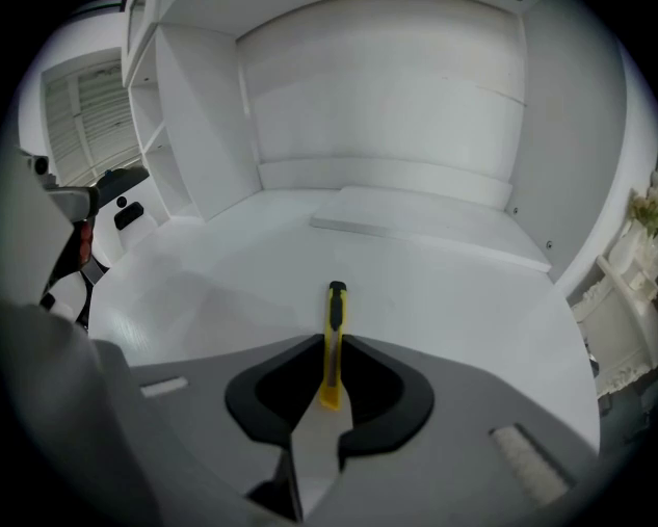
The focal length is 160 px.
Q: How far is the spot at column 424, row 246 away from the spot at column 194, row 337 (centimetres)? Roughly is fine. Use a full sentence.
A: The spot at column 194, row 337 lies at a distance from the spot at column 424, row 246 of about 29cm.
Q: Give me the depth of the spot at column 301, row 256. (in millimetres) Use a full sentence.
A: The camera is separated from the spot at column 301, row 256 by 203mm.
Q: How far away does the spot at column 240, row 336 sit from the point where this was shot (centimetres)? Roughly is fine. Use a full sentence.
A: Relative to the camera, the spot at column 240, row 336 sits at a depth of 13cm.
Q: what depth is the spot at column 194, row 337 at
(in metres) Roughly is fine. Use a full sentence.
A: The range from the camera to the spot at column 194, row 337 is 0.12m.
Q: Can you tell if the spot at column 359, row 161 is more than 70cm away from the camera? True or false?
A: False
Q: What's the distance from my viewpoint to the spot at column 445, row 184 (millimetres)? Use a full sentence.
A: The estimated depth of the spot at column 445, row 184 from the camera is 279mm.
